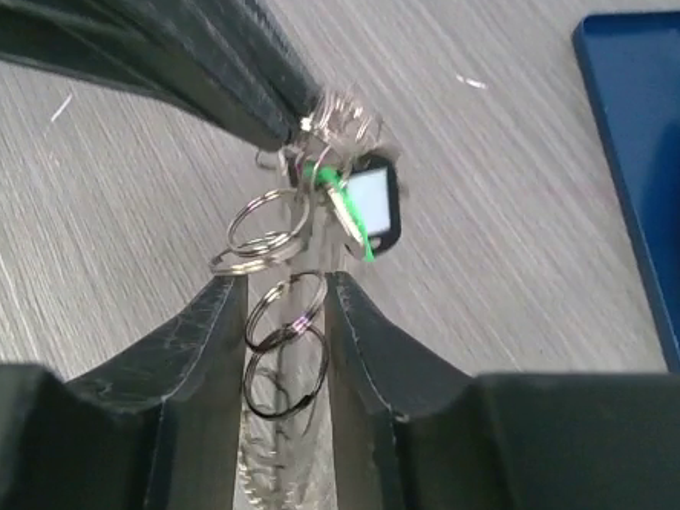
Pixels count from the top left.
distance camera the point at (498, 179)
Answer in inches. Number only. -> 16.4
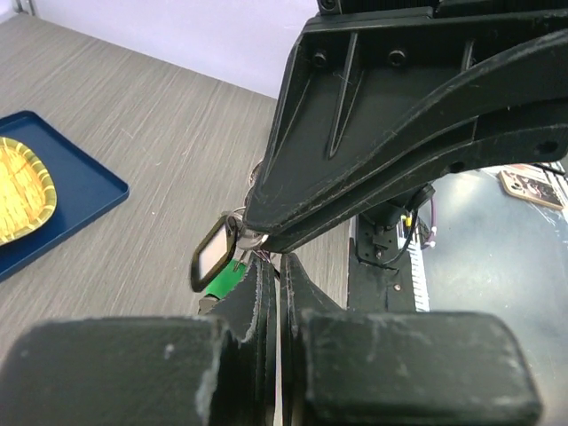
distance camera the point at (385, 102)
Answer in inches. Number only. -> 4.6
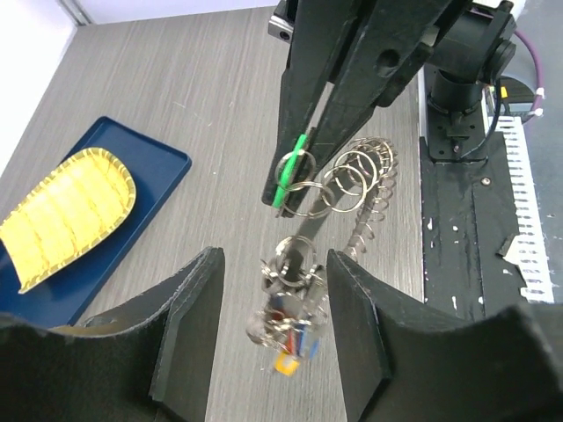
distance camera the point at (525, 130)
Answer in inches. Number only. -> 17.5
